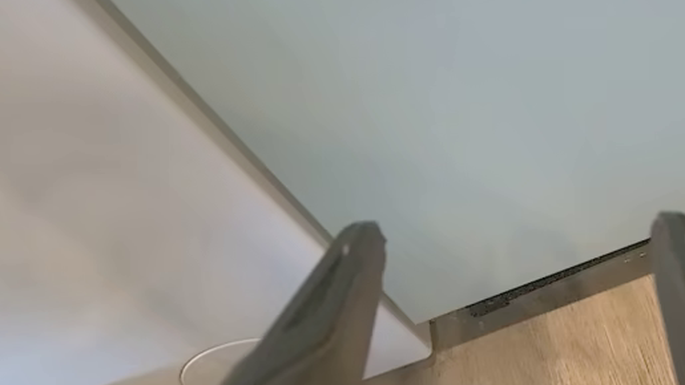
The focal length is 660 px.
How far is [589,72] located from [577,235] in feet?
0.458

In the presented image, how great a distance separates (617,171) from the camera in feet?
1.196

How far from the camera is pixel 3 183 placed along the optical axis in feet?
1.162

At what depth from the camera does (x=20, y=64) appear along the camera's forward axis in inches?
11.93

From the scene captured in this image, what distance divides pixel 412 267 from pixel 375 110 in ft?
0.451

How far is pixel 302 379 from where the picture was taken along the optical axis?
82 mm

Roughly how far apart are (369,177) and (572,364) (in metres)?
0.246

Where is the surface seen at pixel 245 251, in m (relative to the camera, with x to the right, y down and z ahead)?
(-0.052, 0.034, 0.404)

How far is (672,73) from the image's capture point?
12.13 inches

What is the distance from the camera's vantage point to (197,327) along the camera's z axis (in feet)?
1.510

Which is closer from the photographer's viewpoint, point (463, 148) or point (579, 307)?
point (463, 148)

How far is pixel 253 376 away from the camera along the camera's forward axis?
0.082 m

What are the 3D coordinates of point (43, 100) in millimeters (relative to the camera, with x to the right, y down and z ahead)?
(-125, -40, 317)

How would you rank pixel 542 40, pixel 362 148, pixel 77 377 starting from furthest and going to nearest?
1. pixel 77 377
2. pixel 362 148
3. pixel 542 40

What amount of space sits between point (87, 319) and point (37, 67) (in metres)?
0.191

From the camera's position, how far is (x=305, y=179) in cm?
36.0

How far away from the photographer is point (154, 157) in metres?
0.345

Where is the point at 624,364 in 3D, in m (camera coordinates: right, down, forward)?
(0.208, 0.132, 0.460)

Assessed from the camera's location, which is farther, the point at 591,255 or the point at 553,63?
the point at 591,255

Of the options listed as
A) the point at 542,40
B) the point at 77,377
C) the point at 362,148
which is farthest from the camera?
the point at 77,377

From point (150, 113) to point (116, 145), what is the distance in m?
0.026

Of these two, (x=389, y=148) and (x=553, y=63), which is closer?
(x=553, y=63)

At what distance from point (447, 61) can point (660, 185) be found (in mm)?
176
